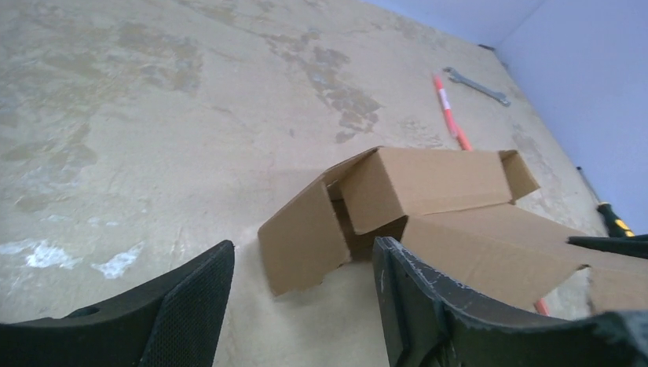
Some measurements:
(1) I'd like the distance from the camera to the surface at (x=627, y=136). Report lengths in meters.
Solution: 0.642m
(2) I'd like the distance from the camera to the surface at (x=400, y=342). Report lengths in meters.
Solution: 0.106m
(3) I'd like the distance from the camera to the surface at (x=66, y=255). Report lengths in meters.
Solution: 0.198m
(4) I'd like the distance from the camera to the surface at (x=105, y=294). Report lengths in meters.
Solution: 0.197m
(5) I'd like the distance from the camera to the surface at (x=557, y=200). Report lengths in meters.
Solution: 0.549m
